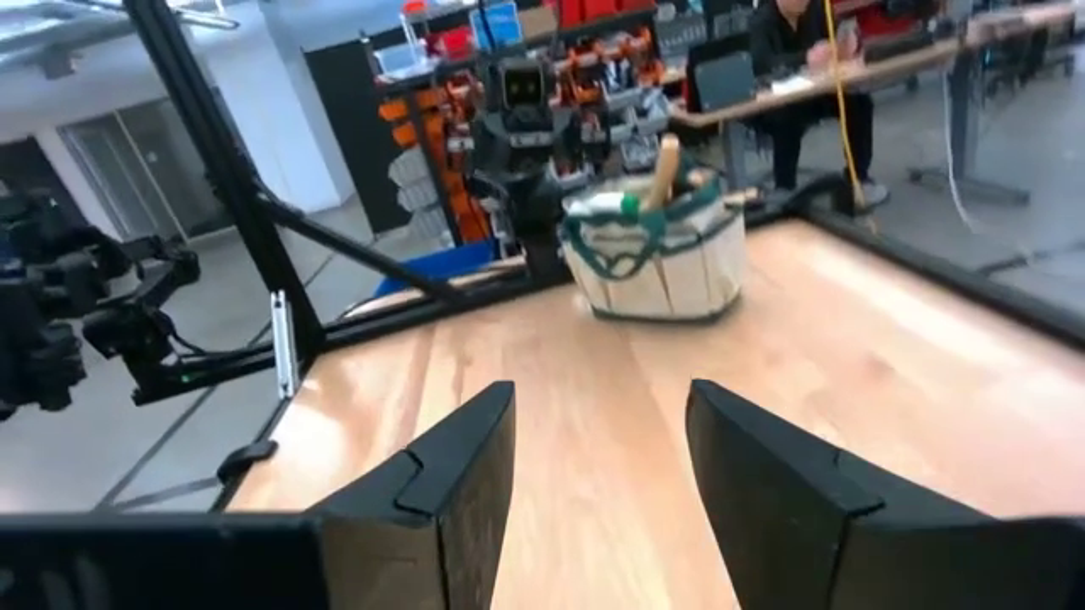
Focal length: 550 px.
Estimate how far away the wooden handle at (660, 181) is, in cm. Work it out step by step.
True span: about 7.6 cm
Opposite edges: (651, 209), (676, 136)
Apparent span = sqrt((676 - 651)^2 + (209 - 136)^2) = 77 px
Distance = focal length * true span / apparent span = 550 * 7.6 / 77 = 54.3 cm
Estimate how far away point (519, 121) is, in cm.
59.4
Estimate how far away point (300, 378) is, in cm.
74.5
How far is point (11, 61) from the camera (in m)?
4.56
